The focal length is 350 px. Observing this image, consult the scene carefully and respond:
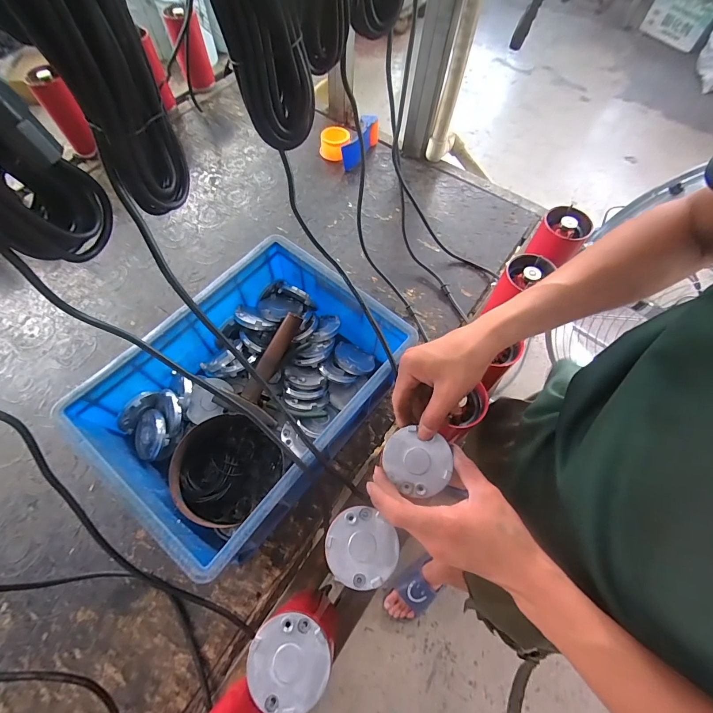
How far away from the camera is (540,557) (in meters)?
0.310

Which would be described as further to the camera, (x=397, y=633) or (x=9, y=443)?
(x=397, y=633)

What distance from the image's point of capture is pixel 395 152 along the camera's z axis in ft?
2.094

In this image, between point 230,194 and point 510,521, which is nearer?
point 510,521

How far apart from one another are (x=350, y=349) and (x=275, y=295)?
0.164m

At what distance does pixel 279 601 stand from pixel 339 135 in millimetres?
965

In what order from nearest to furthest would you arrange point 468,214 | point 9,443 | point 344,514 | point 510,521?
point 510,521, point 344,514, point 9,443, point 468,214

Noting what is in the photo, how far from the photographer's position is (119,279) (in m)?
0.717

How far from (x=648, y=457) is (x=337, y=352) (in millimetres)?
430

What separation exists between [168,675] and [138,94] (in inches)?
25.06

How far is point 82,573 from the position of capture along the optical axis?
0.499 metres

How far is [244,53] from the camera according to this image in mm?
284

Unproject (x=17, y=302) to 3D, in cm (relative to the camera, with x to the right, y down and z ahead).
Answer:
(-65.8, -10.4, 68.5)

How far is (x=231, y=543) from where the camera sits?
1.275ft

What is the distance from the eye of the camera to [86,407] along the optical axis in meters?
0.469

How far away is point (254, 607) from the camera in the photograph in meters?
0.483

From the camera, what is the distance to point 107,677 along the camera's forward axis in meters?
0.448

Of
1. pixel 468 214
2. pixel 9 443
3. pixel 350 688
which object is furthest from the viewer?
pixel 350 688

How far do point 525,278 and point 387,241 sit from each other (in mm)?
338

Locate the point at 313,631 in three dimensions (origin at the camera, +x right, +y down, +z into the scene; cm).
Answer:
(-4.1, 26.1, 33.7)

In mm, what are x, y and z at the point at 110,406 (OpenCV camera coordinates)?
(-350, 71, 502)

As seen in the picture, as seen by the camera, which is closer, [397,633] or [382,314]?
[382,314]

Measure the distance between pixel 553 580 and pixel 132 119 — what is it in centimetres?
49.8
